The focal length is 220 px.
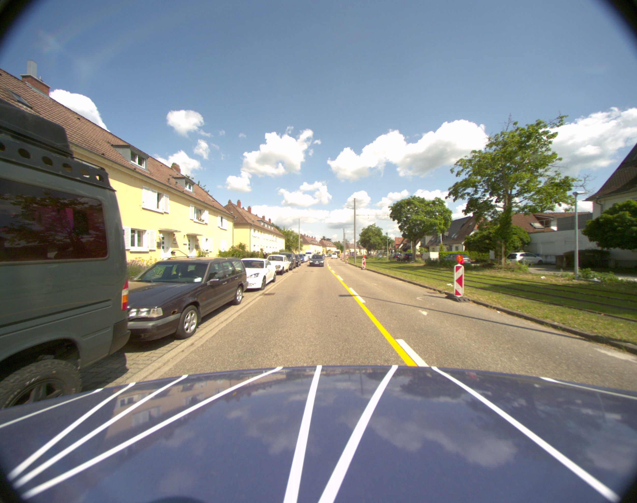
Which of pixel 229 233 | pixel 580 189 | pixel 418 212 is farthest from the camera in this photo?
pixel 418 212

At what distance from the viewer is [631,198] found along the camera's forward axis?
18186mm

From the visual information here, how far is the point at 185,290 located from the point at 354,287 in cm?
935

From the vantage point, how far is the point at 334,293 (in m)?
10.4

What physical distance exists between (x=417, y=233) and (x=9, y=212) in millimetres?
42022

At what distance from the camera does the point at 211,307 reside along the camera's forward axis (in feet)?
16.5

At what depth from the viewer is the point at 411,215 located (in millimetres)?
33220

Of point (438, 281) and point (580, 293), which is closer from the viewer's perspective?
point (580, 293)

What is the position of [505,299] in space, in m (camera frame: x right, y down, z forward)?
(7.96, 1.96, 9.60)

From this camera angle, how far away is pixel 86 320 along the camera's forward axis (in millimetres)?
2189

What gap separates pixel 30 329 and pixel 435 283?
53.0 ft

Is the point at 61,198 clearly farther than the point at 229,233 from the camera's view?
No

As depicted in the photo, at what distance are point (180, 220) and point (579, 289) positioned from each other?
86.0ft

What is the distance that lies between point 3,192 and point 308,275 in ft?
50.3

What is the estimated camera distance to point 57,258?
200 centimetres

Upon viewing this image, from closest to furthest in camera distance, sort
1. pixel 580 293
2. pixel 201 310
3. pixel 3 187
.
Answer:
pixel 3 187
pixel 201 310
pixel 580 293

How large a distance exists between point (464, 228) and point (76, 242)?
59.3 metres

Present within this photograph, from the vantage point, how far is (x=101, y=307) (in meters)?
2.32

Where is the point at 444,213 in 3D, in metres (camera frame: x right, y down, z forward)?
(18.14, -5.86, 32.47)

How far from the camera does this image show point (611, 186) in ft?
69.4

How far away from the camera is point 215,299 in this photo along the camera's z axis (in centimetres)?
522

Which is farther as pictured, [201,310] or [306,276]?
[306,276]

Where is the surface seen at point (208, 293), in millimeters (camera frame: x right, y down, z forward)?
(-2462, 873, 4946)
